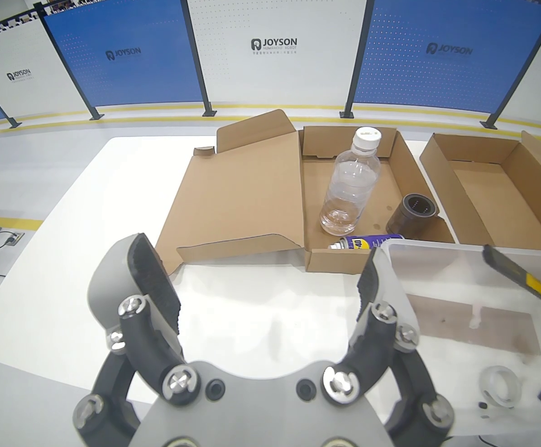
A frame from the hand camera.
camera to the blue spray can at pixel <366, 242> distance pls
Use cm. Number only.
33.5
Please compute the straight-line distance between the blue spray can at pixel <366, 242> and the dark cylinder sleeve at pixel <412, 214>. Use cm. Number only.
8.1
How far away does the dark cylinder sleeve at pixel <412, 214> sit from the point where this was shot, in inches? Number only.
13.3
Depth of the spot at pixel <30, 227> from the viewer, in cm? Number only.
145.8
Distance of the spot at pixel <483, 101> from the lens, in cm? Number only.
201.4
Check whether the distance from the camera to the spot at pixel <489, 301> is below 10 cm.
nope
